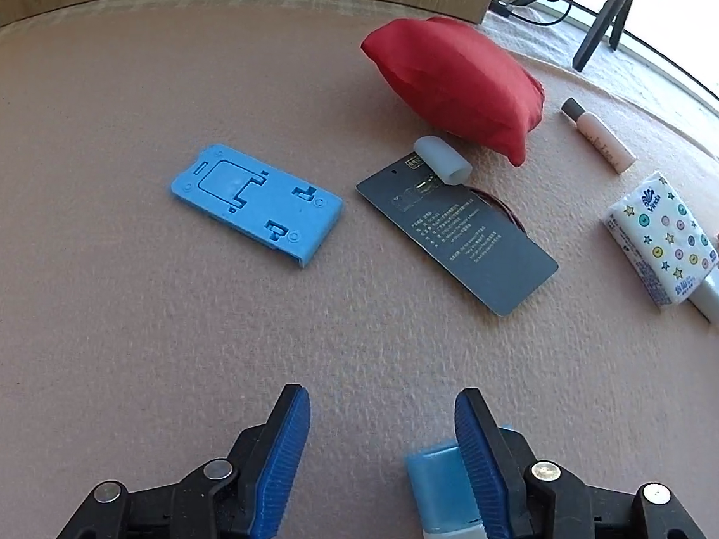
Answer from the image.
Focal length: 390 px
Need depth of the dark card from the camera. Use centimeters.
approximately 18.1 cm

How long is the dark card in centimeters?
approximately 9.4 cm

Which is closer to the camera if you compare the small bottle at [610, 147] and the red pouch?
the red pouch

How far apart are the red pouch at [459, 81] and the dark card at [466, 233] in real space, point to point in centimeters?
approximately 7.9 cm

